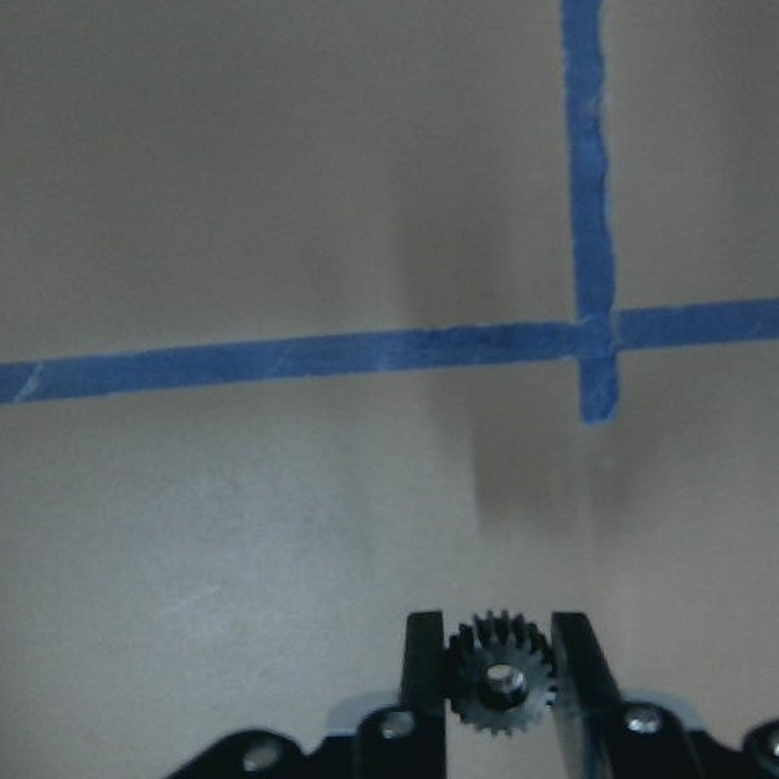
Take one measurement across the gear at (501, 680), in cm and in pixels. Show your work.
True size ≈ 2.1 cm
Edges: (499, 616), (503, 731)
Size in pixels = √((503 - 499)² + (731 - 616)²) = 115 px
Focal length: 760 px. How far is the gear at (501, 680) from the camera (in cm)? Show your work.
Depth = focal length × true size / size in pixels = 760 × 2.1 / 115 = 13.9 cm
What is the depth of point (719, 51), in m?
0.172
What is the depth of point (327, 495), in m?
0.193
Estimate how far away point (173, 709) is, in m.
0.206
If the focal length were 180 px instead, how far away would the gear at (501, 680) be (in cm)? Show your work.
Depth = focal length × true size / size in pixels = 180 × 2.1 / 115 = 3.3 cm
